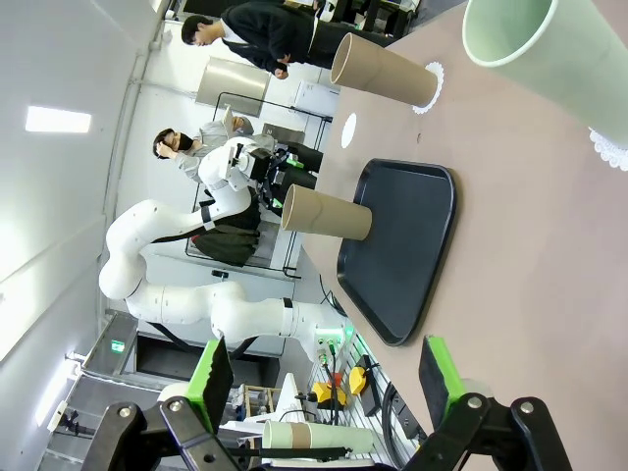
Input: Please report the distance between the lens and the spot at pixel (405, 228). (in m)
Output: The spot at pixel (405, 228) sits about 0.542 m away.
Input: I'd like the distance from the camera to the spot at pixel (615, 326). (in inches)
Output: Depth: 7.7 in.
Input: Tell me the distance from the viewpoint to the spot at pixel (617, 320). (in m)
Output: Depth: 0.195 m.
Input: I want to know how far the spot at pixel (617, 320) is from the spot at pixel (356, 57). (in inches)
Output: Somewhere around 17.8 in.
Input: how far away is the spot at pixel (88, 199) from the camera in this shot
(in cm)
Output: It's 313.6 cm away.
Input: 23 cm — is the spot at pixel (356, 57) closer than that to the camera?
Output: No.
